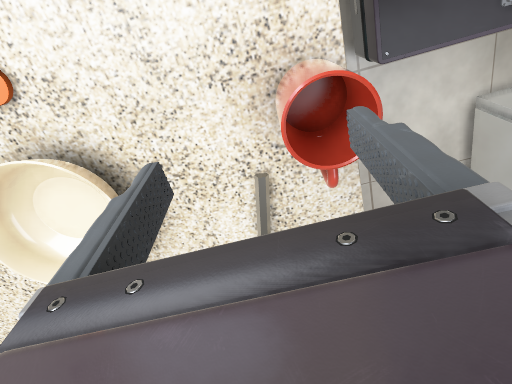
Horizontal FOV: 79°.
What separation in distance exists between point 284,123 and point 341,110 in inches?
4.59

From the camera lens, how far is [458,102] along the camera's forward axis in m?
1.133

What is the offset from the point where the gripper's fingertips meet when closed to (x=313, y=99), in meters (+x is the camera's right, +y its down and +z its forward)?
(0.064, -0.079, 0.158)

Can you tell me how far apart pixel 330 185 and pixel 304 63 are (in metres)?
0.124

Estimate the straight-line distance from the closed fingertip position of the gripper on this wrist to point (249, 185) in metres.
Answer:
0.216

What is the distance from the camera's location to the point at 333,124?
35.3cm

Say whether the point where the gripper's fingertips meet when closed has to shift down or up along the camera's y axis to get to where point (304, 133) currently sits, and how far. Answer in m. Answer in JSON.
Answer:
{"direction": "up", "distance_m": 0.044}

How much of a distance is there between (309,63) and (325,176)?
0.114m

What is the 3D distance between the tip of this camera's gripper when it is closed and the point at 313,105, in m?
0.188

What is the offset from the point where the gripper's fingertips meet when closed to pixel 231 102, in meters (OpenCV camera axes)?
(-0.027, -0.078, 0.163)

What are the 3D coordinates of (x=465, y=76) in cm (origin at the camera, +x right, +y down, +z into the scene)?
(73.1, -40.3, 108.8)

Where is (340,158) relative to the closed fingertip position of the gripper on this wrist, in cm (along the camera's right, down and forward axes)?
(7.9, -0.9, 10.6)

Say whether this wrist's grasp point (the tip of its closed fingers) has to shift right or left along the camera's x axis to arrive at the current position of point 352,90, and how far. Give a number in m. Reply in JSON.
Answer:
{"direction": "right", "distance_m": 0.099}

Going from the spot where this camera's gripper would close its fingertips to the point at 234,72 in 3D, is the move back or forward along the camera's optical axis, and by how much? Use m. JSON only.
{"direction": "forward", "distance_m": 0.148}

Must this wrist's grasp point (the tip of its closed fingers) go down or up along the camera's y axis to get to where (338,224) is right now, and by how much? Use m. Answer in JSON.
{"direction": "down", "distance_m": 0.030}

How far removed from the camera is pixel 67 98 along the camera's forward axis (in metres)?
0.343

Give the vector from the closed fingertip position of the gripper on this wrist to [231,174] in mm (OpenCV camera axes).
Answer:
(-30, 0, 208)

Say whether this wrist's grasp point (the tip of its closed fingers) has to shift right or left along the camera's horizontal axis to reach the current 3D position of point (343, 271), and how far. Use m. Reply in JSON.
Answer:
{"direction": "right", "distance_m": 0.018}

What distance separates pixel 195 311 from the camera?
0.204 ft

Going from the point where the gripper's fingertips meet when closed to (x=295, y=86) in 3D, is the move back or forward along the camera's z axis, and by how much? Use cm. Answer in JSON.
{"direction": "forward", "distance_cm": 7.3}
